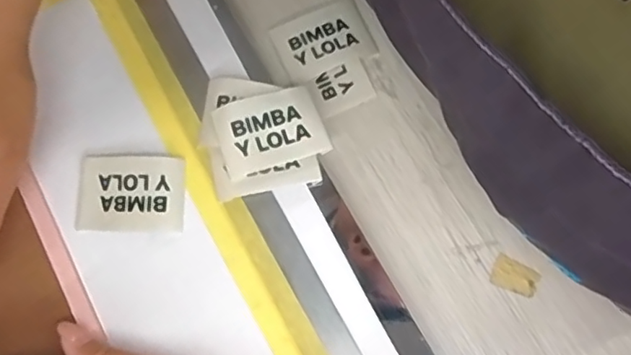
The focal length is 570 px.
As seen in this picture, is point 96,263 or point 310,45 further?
point 310,45

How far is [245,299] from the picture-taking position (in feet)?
0.98

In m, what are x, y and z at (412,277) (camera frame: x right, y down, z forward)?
(0.054, 0.056, 0.319)

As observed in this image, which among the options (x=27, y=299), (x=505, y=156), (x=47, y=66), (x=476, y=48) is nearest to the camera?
(x=476, y=48)

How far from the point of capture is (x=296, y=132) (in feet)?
1.02

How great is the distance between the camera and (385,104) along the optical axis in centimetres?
34.4

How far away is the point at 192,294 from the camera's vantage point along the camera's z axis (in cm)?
30.1

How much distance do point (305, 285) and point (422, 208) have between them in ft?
0.27

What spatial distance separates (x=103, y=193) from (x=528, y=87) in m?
0.22

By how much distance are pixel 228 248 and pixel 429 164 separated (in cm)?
12.6

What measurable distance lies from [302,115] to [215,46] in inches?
2.71

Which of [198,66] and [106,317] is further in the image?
[198,66]

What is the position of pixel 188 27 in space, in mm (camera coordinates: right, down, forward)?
(-75, -88, 337)

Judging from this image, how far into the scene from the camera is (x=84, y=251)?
305mm

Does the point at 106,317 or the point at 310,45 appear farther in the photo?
the point at 310,45

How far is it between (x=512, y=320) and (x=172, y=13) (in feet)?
0.86

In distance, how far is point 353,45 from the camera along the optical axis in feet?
1.14

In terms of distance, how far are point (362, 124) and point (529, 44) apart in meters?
0.14

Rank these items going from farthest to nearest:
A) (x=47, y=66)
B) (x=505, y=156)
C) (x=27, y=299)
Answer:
(x=47, y=66), (x=27, y=299), (x=505, y=156)

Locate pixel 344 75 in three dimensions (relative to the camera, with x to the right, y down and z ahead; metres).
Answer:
(0.017, -0.061, 0.343)

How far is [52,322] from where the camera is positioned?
0.30 metres

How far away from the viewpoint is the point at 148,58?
33.2 centimetres

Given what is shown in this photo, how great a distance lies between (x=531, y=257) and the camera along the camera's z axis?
321mm
